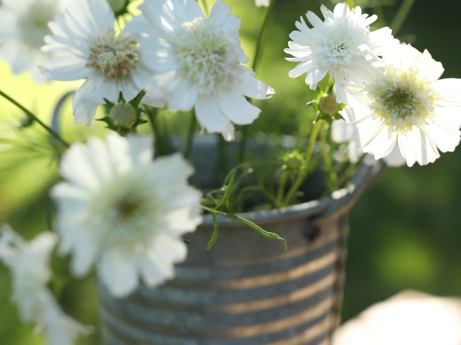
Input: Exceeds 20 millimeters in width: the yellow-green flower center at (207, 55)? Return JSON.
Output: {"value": true}
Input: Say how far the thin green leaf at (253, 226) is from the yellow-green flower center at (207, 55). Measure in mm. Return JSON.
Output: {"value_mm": 95}
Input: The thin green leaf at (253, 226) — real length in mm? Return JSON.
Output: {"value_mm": 42}
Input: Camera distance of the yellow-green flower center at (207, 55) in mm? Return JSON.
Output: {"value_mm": 539}
